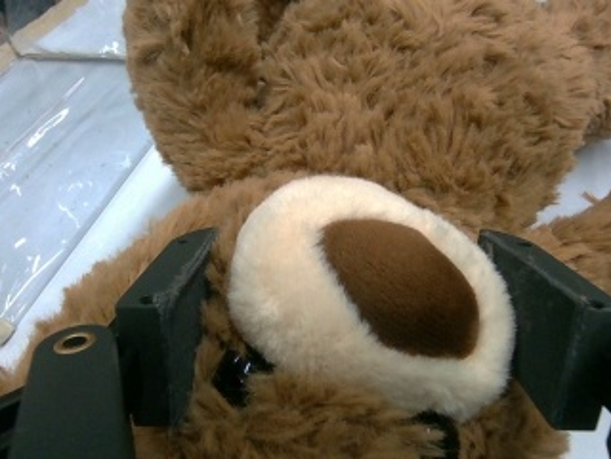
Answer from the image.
- How far does the spot at pixel (552, 320) lie from the point of view of this shot (cm)? Digits only.
= 7.5
- Work out whether the spot at pixel (191, 433) or the spot at pixel (39, 115) is the more distant one.
= spot at pixel (39, 115)
- Judging from the image, how far is the spot at pixel (552, 320) from the spot at pixel (180, 268) (cm)? Digits only.
= 7.2
- Let me know the depth of the spot at pixel (480, 398). I need it in cm. Digits only.
= 7.9
- How far from the camera would you say the spot at pixel (172, 77) is (cm)? Digits only.
= 17.5
- The spot at pixel (180, 268): more than 4.7 cm from the lens or not? Yes or no?
= Yes.
